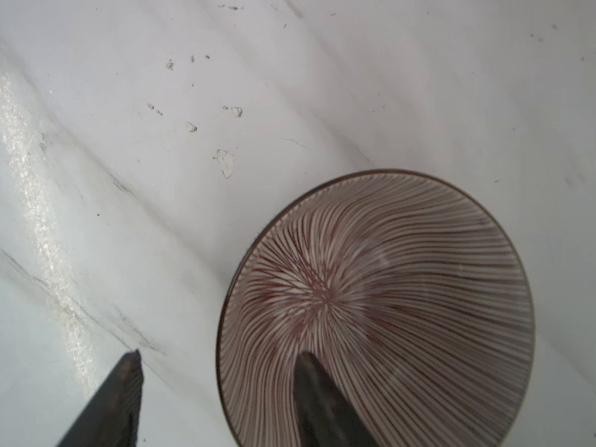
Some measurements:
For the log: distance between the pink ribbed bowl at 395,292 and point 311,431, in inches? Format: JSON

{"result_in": 3.8}

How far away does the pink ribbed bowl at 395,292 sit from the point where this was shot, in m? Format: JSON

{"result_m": 0.176}

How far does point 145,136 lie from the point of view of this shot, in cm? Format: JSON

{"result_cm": 14.5}

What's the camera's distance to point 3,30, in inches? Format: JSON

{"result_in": 4.6}

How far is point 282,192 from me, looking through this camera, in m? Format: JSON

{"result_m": 0.172}

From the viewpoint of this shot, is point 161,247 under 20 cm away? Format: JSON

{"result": true}

